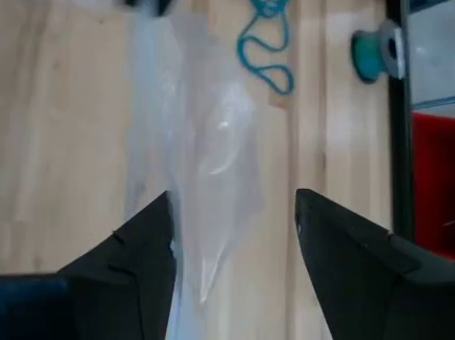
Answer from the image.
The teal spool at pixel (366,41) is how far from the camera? 38.9 centimetres.
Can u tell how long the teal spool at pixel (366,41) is 6.0 centimetres.
